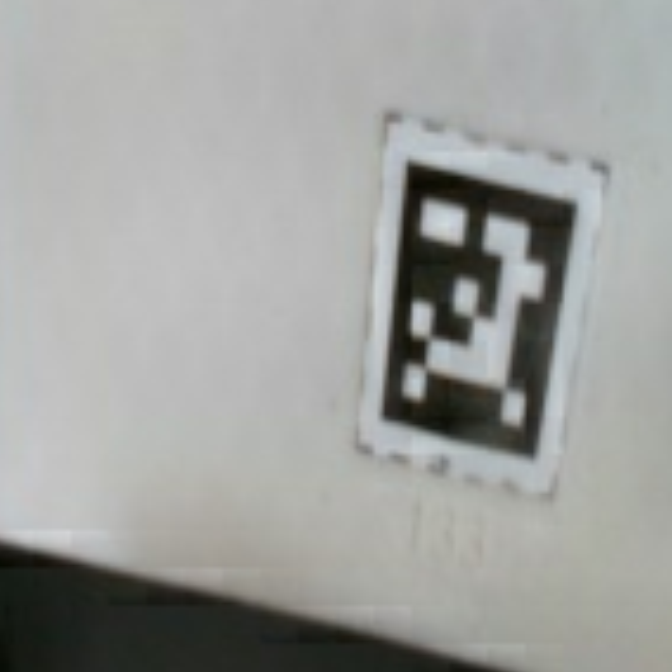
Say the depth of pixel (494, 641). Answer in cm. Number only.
10.2
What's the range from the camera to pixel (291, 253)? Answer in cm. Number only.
8.8
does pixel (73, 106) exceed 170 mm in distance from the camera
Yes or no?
No.
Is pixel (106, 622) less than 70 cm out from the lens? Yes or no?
Yes.
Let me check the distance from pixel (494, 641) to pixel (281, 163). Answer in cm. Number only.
4.7
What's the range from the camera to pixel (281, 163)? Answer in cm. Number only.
8.5
